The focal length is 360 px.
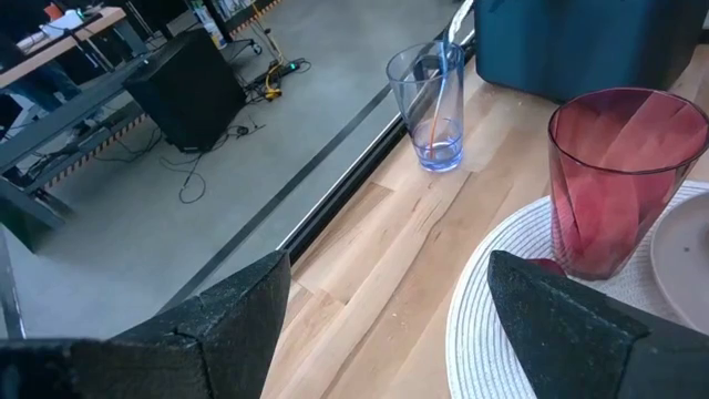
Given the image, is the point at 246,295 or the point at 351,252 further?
the point at 351,252

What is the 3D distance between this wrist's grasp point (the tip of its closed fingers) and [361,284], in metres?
0.309

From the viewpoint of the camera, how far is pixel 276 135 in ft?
7.373

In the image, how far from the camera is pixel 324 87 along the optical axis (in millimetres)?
2480

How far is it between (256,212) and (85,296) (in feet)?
3.223

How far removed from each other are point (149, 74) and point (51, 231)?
1279 mm

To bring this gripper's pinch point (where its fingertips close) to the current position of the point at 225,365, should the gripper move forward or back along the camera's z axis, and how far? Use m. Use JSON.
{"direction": "back", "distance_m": 0.043}

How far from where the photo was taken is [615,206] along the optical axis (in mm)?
247

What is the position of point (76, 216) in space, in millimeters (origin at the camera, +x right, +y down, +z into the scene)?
(-1862, 94, 2356)

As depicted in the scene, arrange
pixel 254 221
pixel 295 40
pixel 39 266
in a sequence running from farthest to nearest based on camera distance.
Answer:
pixel 295 40, pixel 39 266, pixel 254 221

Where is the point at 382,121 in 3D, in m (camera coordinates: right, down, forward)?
(0.142, -0.457, 2.024)

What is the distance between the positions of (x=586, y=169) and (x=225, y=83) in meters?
2.587

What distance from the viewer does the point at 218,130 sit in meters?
2.431

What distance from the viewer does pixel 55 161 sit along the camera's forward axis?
8.043ft

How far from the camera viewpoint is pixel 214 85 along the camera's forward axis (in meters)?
2.375

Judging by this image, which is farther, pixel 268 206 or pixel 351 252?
pixel 268 206

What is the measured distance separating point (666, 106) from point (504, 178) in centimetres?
20.2

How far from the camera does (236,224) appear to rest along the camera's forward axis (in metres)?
1.828

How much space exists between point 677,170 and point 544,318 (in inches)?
8.06

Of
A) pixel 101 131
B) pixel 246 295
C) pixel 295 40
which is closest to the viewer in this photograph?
pixel 246 295

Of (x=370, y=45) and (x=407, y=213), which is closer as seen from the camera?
(x=407, y=213)

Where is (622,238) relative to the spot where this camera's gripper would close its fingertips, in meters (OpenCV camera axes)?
(0.196, 0.009, 0.167)

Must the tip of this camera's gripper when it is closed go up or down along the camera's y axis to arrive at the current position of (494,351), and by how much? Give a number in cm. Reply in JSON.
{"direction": "down", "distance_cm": 11.5}

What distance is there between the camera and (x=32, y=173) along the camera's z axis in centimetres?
245.6

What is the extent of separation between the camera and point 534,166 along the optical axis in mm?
442

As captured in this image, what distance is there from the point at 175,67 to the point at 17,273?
5.151 ft

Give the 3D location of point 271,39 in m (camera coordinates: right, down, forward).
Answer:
(-0.755, -1.439, 3.152)
